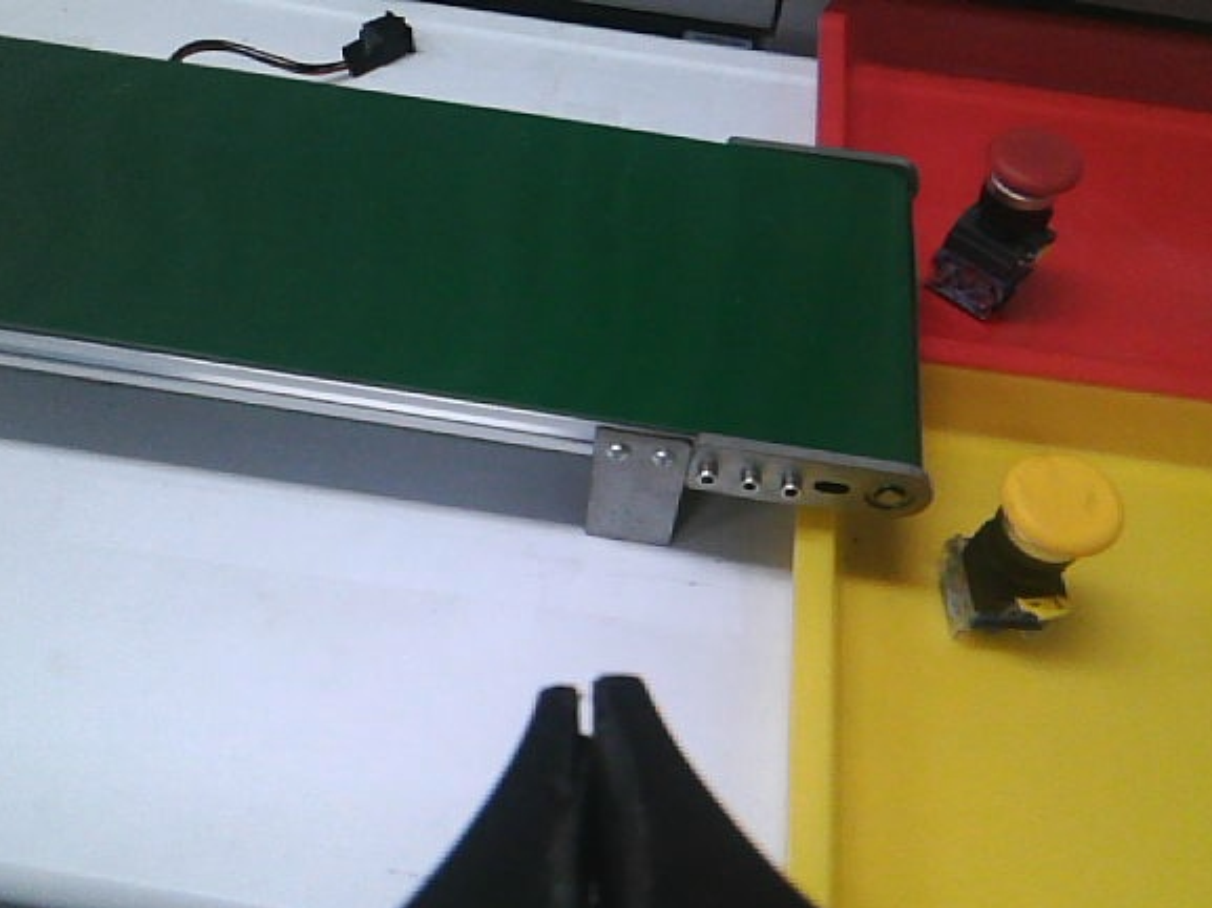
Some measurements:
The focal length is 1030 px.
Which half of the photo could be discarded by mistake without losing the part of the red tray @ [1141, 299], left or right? left
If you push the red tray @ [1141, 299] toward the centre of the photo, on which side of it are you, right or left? right
